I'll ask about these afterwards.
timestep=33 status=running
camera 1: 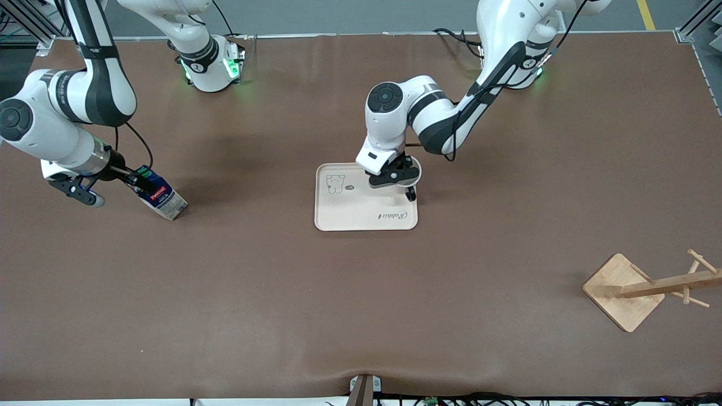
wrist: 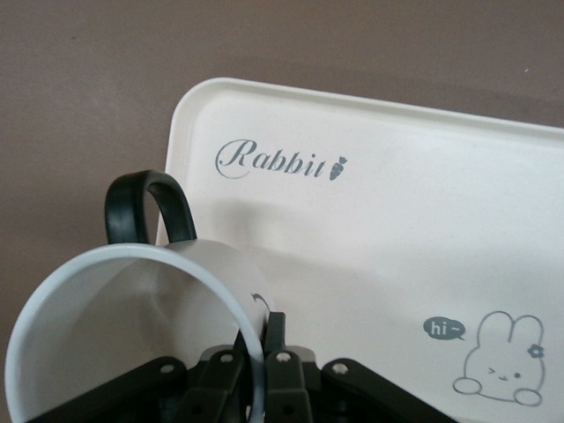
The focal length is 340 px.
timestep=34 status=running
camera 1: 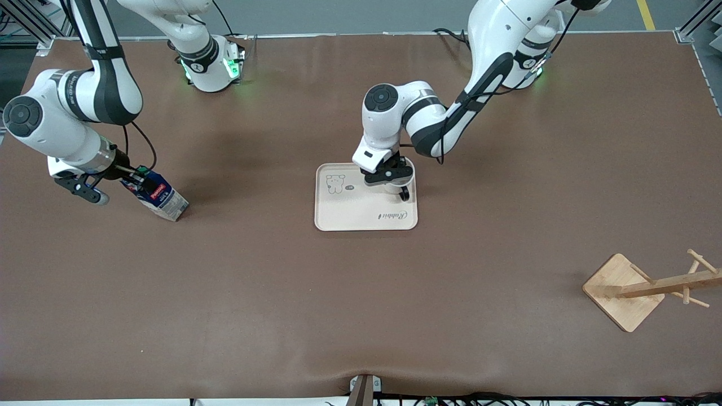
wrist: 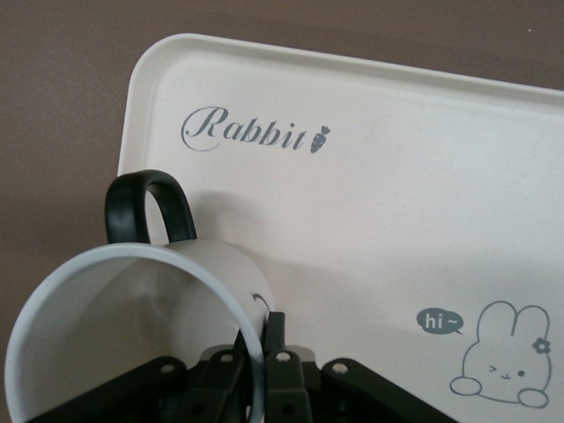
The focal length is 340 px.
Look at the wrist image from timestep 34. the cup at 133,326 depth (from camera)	17.8 centimeters
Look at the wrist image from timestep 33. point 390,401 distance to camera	9.5 centimeters
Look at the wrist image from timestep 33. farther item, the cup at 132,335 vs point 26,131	Point 26,131
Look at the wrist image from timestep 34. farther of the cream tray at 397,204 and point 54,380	The cream tray at 397,204
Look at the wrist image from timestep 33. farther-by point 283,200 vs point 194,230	5.9 centimeters
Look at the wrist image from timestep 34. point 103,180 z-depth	20.8 centimeters
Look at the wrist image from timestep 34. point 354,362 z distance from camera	11.4 centimeters
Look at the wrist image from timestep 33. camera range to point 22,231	24.6 centimeters
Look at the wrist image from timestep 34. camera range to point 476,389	20.3 centimeters
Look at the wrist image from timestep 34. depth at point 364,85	19.5 centimeters
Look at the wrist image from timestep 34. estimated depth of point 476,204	19.7 centimeters
